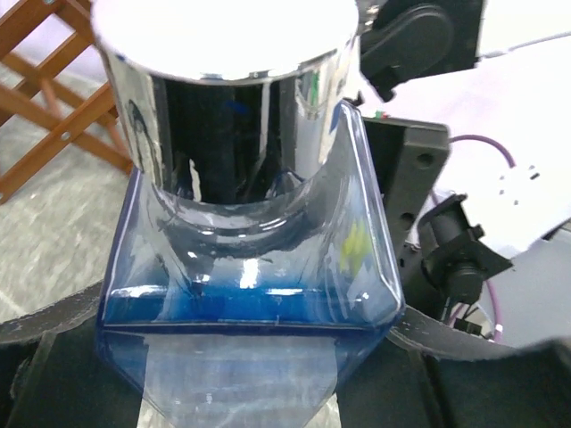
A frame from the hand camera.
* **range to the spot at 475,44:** 9.3 in
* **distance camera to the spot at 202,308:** 2.7 in
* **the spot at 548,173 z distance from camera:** 13.5 in
